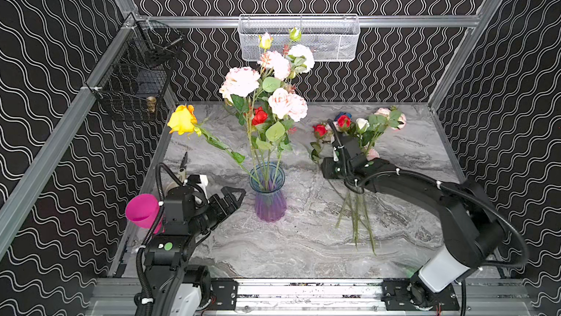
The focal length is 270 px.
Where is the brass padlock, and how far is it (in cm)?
(151, 100), 83.4 cm
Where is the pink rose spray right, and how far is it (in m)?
(392, 116), 1.066 m
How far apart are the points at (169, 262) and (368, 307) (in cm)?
55.7
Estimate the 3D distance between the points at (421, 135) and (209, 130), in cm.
87.5
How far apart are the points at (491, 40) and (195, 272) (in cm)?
114.1
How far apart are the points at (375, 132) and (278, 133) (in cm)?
55.5
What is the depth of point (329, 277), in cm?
79.0
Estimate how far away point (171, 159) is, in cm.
104.4
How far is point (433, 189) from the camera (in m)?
0.53
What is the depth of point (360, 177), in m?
0.68
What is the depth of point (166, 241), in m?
0.55
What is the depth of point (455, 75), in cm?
110.5
